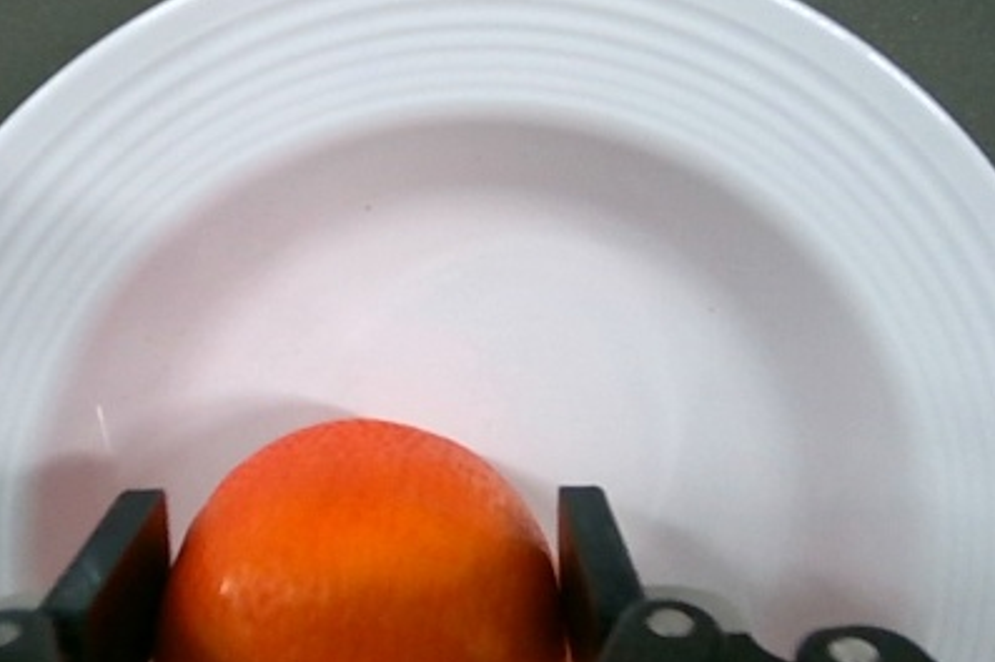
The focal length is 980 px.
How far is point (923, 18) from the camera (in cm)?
19.2
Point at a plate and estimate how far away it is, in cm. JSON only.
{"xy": [467, 48], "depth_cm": 16.5}
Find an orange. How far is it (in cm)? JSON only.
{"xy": [357, 600], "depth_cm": 13.0}
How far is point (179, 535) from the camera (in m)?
0.188
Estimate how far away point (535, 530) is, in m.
0.154
